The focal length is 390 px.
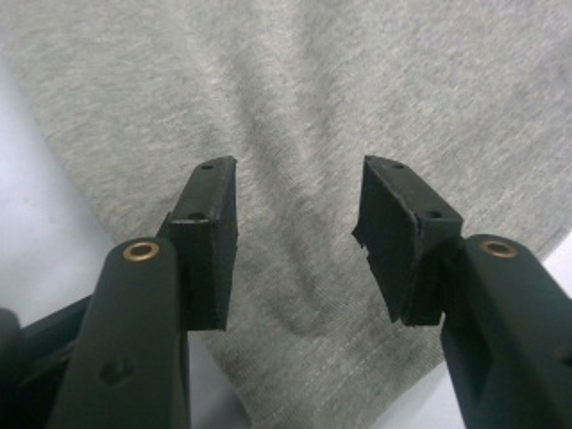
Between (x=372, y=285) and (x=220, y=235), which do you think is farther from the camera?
(x=372, y=285)

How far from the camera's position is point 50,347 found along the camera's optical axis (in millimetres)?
65

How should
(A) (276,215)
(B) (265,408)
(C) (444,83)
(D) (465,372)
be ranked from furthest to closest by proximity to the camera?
(C) (444,83) > (A) (276,215) > (B) (265,408) > (D) (465,372)

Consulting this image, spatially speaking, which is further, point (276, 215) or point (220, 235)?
point (276, 215)

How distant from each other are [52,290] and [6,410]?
58mm

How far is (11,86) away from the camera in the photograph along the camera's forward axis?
0.410 ft

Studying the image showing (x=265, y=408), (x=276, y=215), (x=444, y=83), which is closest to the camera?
(x=265, y=408)

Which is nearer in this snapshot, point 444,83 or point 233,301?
point 233,301

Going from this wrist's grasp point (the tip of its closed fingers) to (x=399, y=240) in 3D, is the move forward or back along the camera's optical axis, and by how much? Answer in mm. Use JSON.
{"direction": "back", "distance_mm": 22}

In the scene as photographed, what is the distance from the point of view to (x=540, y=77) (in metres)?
0.17

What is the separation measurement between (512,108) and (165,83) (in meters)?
0.14

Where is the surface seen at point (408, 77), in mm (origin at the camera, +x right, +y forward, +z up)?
(49, 155, 55)

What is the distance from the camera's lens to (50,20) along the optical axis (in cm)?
13.7

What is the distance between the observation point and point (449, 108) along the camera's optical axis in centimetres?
15.3

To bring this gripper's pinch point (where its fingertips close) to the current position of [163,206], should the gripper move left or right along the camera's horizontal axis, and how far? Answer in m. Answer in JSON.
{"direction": "left", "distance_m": 0.041}

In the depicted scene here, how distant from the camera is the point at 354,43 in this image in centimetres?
15.7

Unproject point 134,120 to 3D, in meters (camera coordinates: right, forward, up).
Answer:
(-0.050, 0.128, 0.031)

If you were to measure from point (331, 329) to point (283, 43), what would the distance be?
0.353ft

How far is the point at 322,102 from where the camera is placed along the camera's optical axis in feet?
0.47

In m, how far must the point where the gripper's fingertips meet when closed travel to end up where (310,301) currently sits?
0.03

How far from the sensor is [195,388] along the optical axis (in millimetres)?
103

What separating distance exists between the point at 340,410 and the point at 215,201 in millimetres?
66

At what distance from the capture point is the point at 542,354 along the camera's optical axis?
0.05 meters

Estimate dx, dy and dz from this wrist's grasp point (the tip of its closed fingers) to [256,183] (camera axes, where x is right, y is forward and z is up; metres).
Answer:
(-0.013, 0.020, 0.006)

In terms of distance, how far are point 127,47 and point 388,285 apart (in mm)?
121

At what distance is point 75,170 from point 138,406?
3.70 inches

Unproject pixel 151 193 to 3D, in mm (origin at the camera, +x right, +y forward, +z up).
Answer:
(-42, 120, 6)
